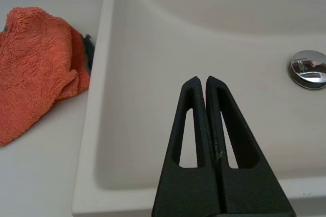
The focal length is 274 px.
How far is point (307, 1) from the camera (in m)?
0.445
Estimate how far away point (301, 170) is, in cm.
32.2
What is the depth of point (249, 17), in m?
0.457
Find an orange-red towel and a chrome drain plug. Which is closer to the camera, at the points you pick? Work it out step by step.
Orange-red towel: at (26, 71), depth ≈ 29.4 cm
Chrome drain plug: at (312, 69), depth ≈ 41.8 cm
Compare the depths: 29.4 < 41.8
Closer: orange-red towel
